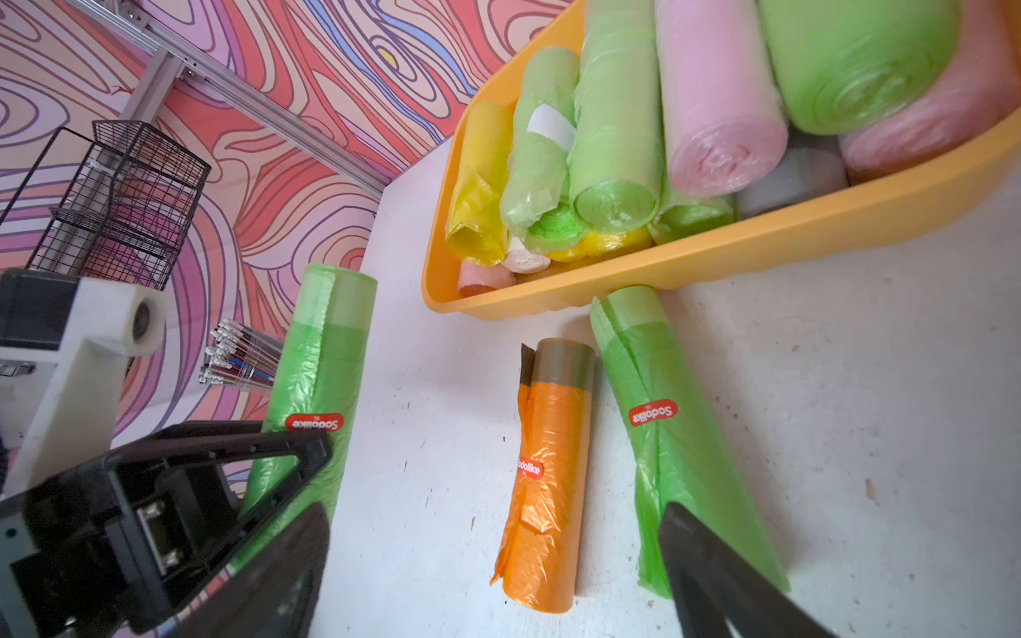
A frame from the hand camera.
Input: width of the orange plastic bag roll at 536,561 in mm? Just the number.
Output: 43
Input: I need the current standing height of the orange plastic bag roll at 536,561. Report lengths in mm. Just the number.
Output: 43
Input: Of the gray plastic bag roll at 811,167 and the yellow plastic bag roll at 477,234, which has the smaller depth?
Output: gray plastic bag roll
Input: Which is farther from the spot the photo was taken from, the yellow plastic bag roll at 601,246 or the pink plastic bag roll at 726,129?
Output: yellow plastic bag roll
